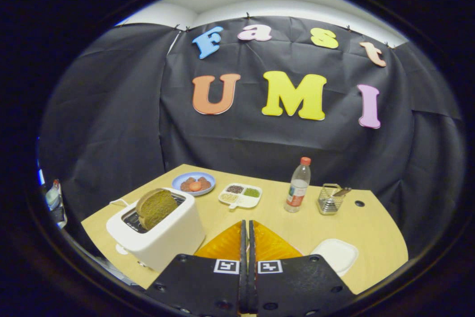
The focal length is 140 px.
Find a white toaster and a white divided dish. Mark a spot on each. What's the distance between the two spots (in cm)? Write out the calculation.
White toaster: pixel (164, 234), depth ≈ 16.9 cm
White divided dish: pixel (241, 195), depth ≈ 56.7 cm
Gap in the image plane ≈ 9.8 cm
Depth gap = 56.7 - 16.9 = 39.8 cm
Total distance = √(gap in the image plane² + depth gap²) = √(9.8² + 39.8²) = 41.0 cm
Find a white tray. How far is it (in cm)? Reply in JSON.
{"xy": [336, 254], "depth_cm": 26.0}
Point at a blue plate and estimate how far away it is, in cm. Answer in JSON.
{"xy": [193, 183], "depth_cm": 59.7}
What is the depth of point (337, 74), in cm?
59.8
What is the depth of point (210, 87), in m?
0.77
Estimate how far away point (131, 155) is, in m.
0.67
